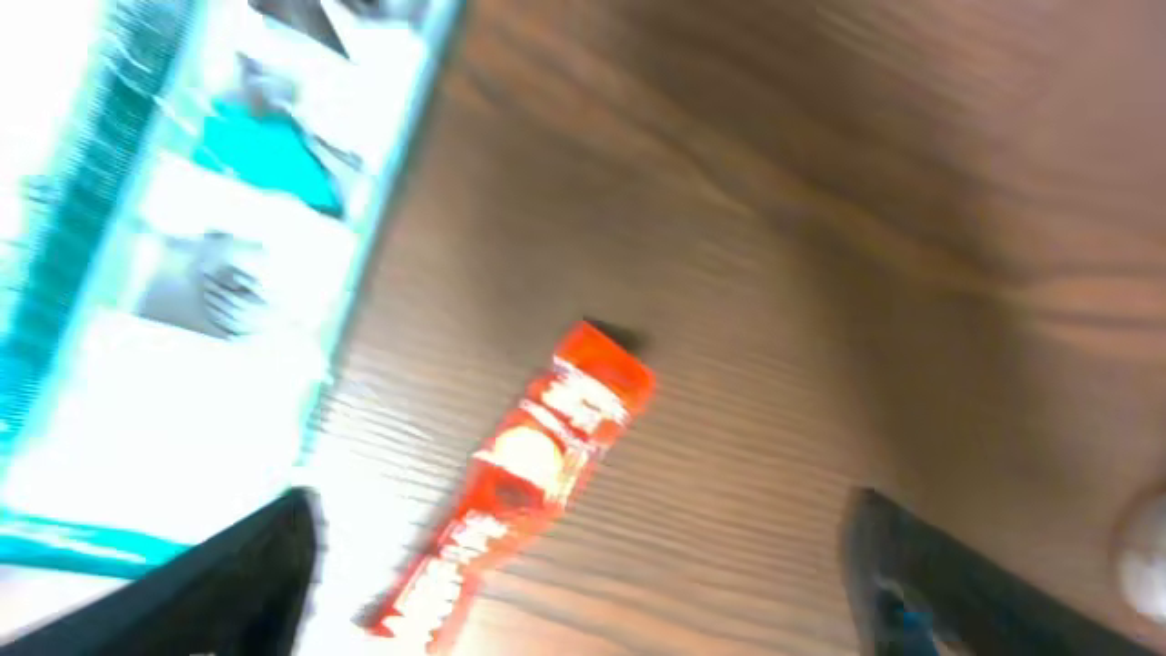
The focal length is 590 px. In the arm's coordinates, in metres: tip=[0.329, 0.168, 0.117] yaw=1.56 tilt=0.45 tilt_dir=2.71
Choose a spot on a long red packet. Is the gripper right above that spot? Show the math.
Long red packet: at (585, 398)
Spot straight below the gripper: (512, 412)
Error right in the picture: about 0.028 m
Error up in the picture: about 0.005 m
Picture right, in the arm's axes = (cos(yaw), sin(yaw)) = (cos(1.56), sin(1.56)) = (0.011, 1.000)
Picture up, in the arm's axes = (-sin(yaw), cos(yaw)) = (-1.000, 0.011)
Move = error right * picture right + error up * picture up = 0.028 * (0.011, 1.000) + 0.005 * (-1.000, 0.011) = (-0.005, 0.028) m
Goal = tip + move = (0.329, 0.168) + (-0.005, 0.028) = (0.324, 0.196) m
Length of the move = sqrt((-0.005)^2 + 0.028^2) = 0.028 m
Lined up (within 0.02 m)? 0.028 >= 0.02, so no
